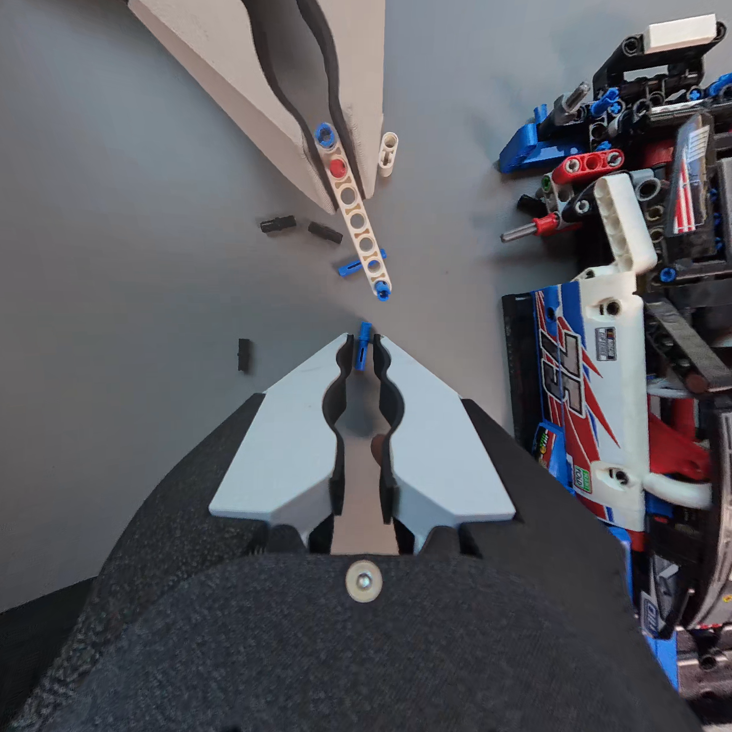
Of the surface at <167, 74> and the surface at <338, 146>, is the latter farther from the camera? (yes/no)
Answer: No.
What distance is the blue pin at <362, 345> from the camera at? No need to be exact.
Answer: ~152 millimetres.
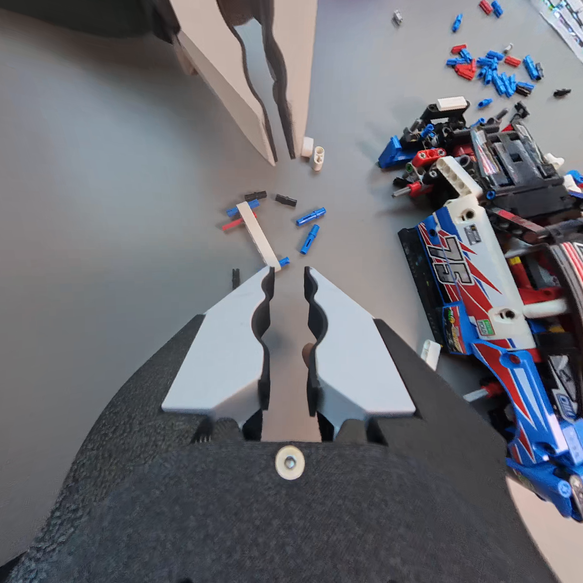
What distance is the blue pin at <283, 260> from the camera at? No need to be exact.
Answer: ~171 millimetres.
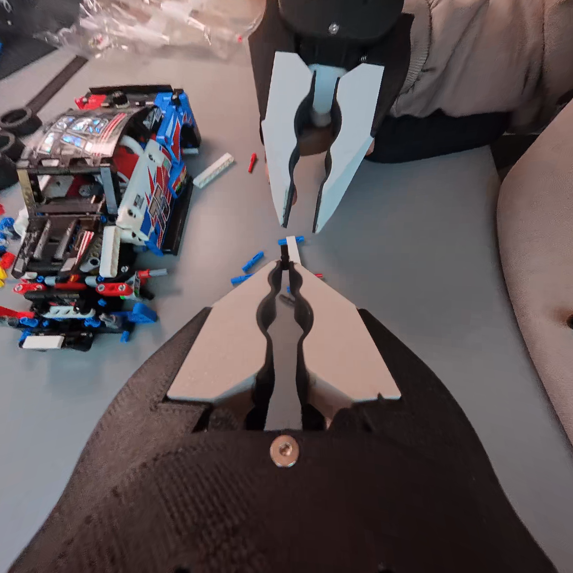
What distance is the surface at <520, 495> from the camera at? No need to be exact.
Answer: ~140 millimetres.
